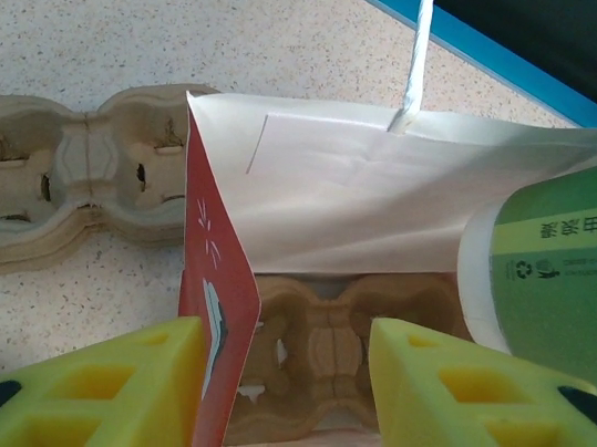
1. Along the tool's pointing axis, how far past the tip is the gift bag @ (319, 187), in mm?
That'd be 78 mm.
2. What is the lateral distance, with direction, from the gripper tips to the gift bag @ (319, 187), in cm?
Probably 1.2 cm right.
